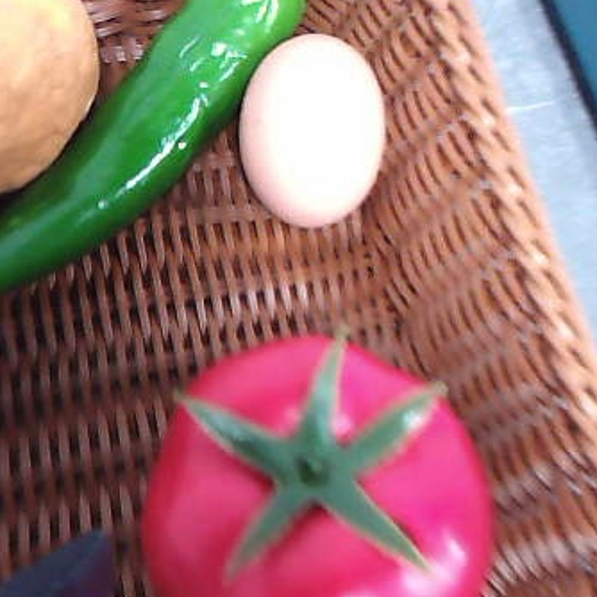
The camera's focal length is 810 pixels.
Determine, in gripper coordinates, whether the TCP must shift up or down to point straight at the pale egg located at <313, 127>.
Up
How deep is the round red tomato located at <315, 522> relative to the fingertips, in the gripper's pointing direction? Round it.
Roughly 4 cm
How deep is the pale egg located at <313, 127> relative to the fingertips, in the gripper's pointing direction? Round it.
Roughly 14 cm
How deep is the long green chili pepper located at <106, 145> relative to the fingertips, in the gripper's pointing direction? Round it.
Roughly 14 cm
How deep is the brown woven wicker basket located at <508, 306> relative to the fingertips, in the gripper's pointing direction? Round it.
Roughly 10 cm
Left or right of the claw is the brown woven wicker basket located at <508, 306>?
Right
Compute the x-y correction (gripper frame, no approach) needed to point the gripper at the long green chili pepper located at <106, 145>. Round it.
8 cm left, 4 cm up
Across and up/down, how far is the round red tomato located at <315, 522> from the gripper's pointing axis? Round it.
1 cm left, 2 cm down
